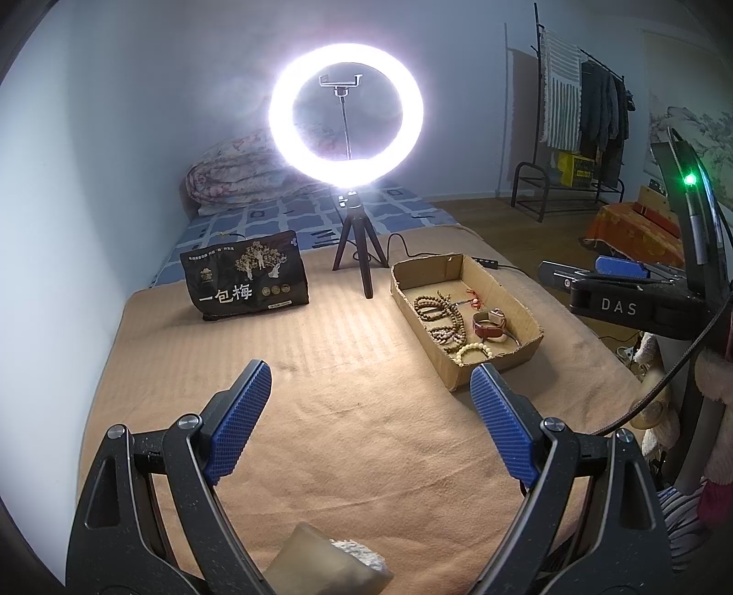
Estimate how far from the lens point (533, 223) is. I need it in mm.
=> about 1673 millimeters
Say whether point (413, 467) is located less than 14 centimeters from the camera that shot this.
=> no
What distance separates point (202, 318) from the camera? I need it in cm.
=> about 51.8 centimeters
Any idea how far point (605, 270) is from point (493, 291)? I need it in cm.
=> about 29.7 centimeters
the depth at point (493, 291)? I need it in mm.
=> about 487 millimeters
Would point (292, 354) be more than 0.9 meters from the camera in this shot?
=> no
